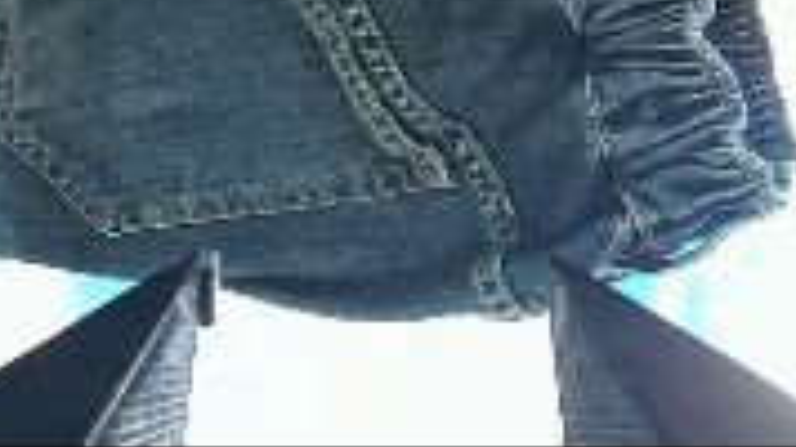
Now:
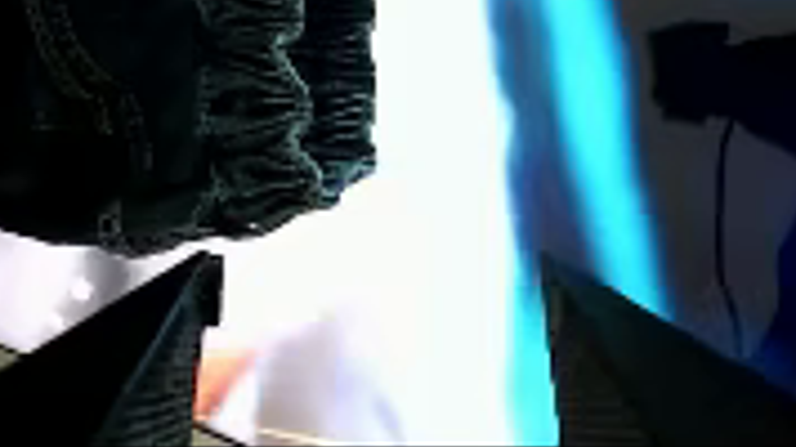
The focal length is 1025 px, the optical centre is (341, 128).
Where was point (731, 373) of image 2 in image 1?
on the gripper
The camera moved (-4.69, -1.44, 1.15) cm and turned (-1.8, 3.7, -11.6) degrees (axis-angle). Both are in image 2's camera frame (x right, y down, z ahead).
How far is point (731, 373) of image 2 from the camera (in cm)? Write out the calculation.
Same point in image 1: it moves with the camera, so can't triangulate
Depth by eye ≈ 12.1 cm
